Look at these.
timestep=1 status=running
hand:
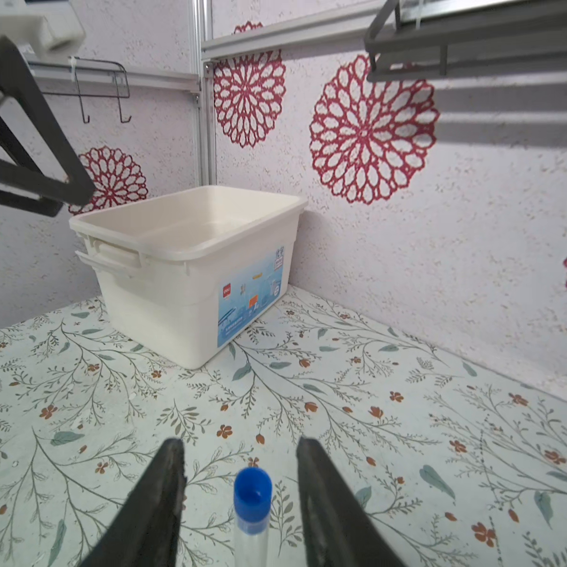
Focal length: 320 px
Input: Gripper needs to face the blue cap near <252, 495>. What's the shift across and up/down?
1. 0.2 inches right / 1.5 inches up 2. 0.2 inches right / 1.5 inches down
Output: 2. 0.2 inches right / 1.5 inches down
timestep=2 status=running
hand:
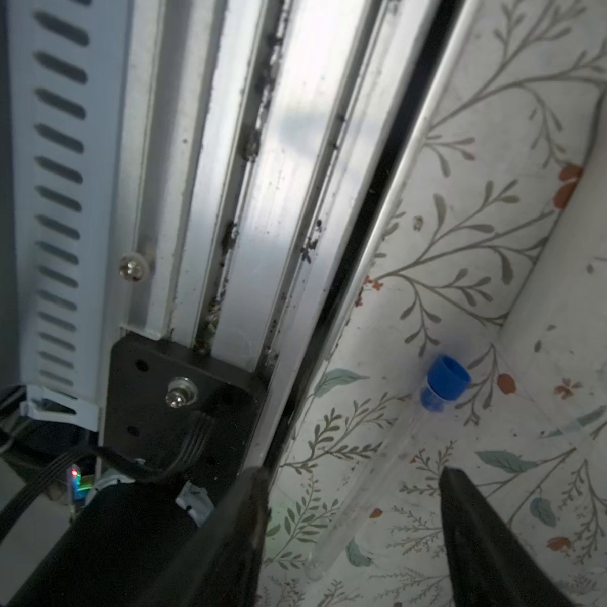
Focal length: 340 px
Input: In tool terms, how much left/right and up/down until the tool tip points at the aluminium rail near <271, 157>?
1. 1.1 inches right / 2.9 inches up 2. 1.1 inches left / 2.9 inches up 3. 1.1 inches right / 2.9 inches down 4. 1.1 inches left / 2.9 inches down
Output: 2. 1.1 inches left / 2.9 inches up
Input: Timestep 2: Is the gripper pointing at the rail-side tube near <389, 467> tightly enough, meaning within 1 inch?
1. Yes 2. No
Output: 2. No
